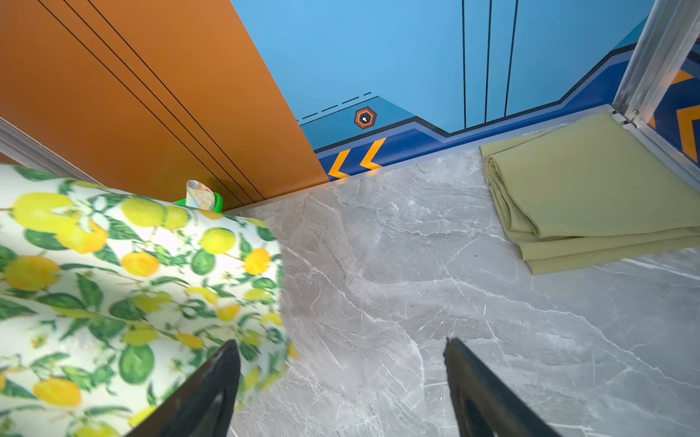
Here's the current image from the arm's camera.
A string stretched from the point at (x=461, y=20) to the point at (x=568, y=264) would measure 0.364 m.
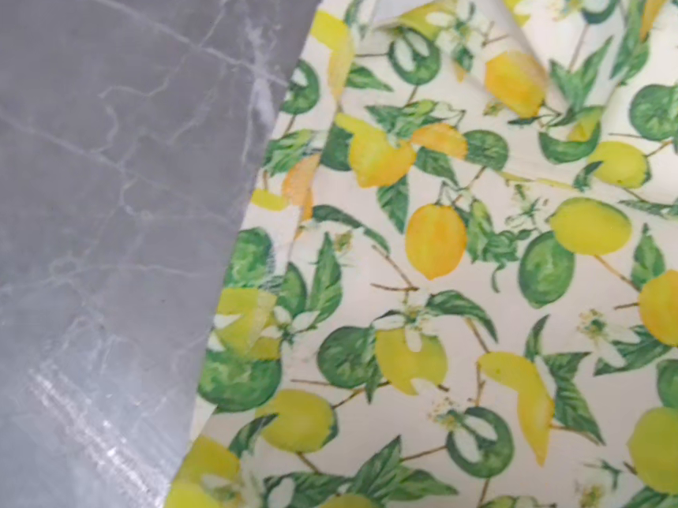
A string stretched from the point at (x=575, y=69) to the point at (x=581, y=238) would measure 0.049 m.
